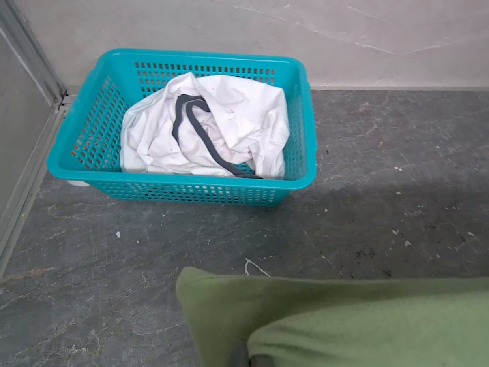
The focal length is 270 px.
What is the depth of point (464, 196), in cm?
47.9
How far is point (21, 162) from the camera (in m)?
0.489
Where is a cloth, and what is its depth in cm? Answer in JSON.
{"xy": [245, 123], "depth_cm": 47.6}
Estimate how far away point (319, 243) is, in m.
0.422
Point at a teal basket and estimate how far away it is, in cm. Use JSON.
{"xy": [130, 74], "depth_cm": 50.0}
